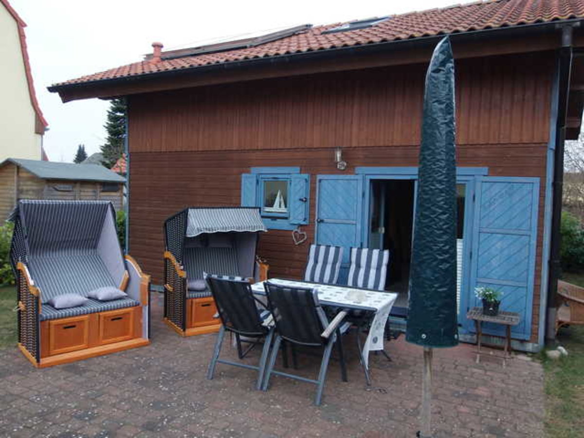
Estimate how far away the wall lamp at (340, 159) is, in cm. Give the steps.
Opposite edges: (335, 148), (344, 170)
Real size ≈ 32.9 cm
Size in the image = sqrt((344 - 335)^2 + (170 - 148)^2) = 24 px
Focal length ≈ 440 px
Distance = focal length * real size / size in the image = 440 * 32.9 / 24 = 603.2 cm
